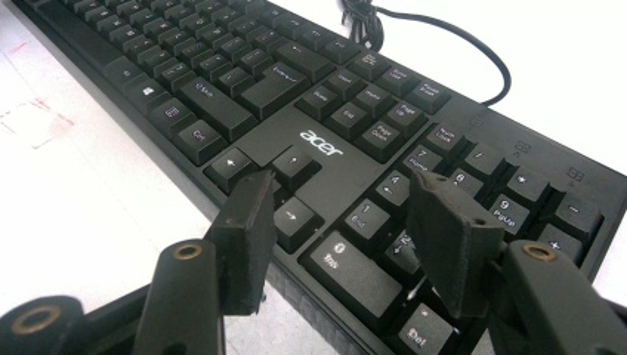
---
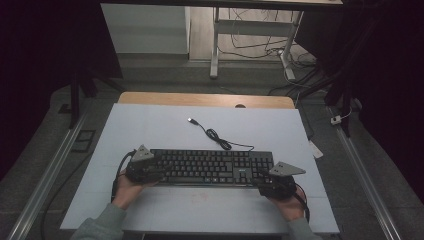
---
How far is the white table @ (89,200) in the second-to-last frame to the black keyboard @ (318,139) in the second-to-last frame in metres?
0.113 m
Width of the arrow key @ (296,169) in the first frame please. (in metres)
0.017 m
